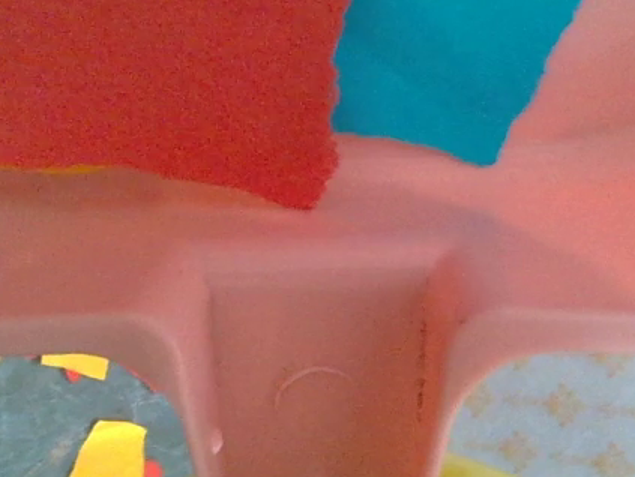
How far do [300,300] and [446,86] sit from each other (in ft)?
0.102

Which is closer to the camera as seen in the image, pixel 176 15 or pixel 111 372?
pixel 176 15

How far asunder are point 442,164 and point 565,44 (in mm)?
20

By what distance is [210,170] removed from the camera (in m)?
0.069

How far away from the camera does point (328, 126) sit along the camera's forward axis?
0.067 m

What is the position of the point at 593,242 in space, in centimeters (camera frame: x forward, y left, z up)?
(6.2, -2.9, 0.0)

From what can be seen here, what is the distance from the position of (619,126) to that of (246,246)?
4.8 centimetres

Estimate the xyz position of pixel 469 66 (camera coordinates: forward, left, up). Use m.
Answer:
(0.069, -0.018, 0.020)

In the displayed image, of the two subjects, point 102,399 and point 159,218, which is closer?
point 159,218

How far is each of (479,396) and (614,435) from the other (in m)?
0.179

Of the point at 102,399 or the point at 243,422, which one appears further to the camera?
the point at 102,399

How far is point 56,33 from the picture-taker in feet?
0.210

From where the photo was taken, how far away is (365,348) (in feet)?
0.209

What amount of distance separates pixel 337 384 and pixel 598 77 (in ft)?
0.157

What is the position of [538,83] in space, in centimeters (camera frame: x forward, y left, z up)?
(7.1, -2.6, 1.9)

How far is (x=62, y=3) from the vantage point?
0.063 meters

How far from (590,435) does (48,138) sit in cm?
83.0

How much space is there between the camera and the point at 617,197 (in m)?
0.068

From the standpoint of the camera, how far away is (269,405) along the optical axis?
6.6 centimetres

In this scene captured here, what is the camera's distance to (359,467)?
0.070m

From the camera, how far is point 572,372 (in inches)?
30.76
